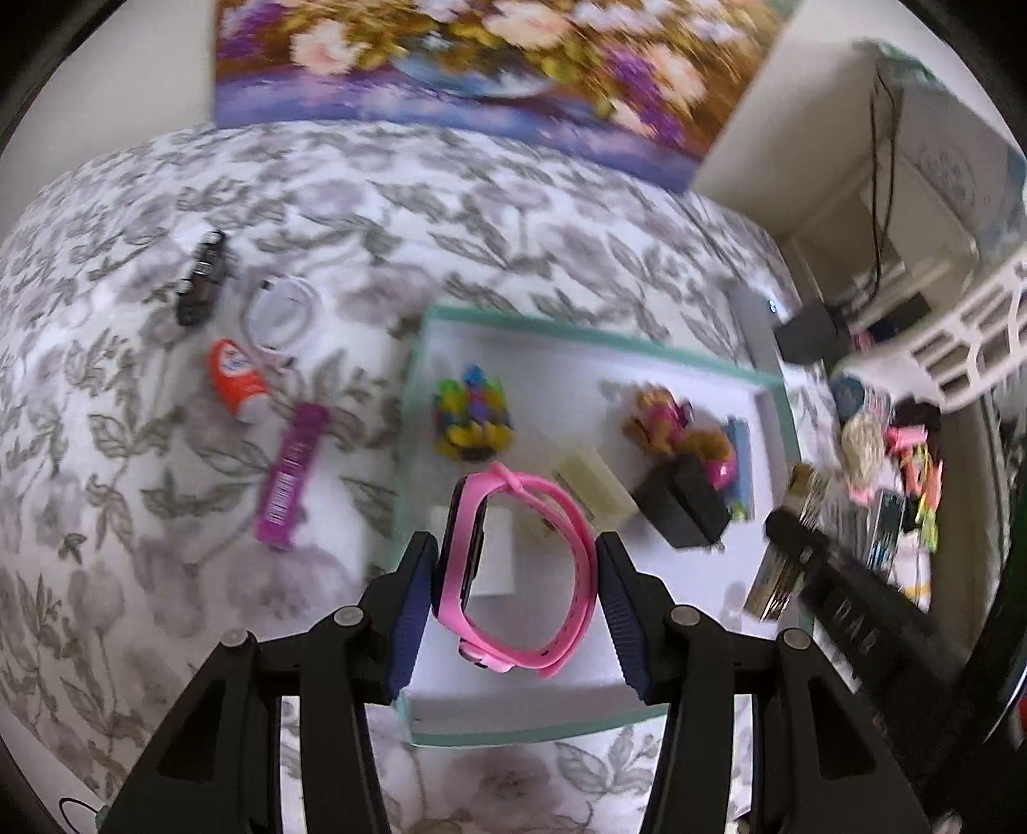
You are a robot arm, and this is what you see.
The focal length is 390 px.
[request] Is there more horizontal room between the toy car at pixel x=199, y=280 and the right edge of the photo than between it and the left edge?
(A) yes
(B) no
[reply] A
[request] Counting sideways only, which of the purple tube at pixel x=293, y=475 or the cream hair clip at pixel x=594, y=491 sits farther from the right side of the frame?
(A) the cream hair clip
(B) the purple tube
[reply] B
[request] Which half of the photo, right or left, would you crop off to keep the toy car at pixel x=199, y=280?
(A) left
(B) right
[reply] B
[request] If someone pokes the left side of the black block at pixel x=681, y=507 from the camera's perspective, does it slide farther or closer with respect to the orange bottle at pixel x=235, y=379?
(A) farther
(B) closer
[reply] A
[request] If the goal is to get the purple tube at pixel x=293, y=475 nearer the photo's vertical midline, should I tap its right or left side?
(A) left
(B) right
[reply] A
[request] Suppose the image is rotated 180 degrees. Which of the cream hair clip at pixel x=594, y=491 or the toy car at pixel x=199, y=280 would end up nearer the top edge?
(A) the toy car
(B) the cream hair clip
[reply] B
